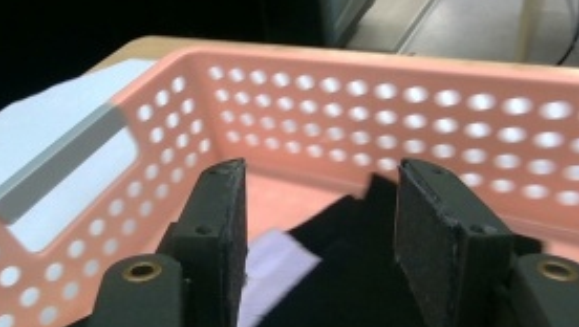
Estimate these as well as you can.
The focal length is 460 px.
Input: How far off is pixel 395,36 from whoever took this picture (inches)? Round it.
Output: That's 70in.
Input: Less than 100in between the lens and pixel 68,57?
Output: yes
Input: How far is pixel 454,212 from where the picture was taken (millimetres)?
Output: About 82mm.
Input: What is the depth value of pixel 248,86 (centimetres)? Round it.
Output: The camera is 26cm from pixel 248,86.
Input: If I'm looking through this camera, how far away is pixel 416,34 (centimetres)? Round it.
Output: It's 177cm away.
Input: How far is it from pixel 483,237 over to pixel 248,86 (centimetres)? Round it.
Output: 21cm
